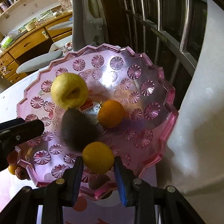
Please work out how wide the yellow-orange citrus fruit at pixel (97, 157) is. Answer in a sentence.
The true width of the yellow-orange citrus fruit at pixel (97, 157) is 3.0 cm.
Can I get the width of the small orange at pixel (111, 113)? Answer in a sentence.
The real width of the small orange at pixel (111, 113) is roughly 3.8 cm.
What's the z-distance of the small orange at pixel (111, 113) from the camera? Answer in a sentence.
The distance between the lens and the small orange at pixel (111, 113) is 17.0 cm.
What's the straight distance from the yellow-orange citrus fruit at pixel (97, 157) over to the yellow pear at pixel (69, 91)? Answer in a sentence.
The straight-line distance between the yellow-orange citrus fruit at pixel (97, 157) and the yellow pear at pixel (69, 91) is 12.3 cm.
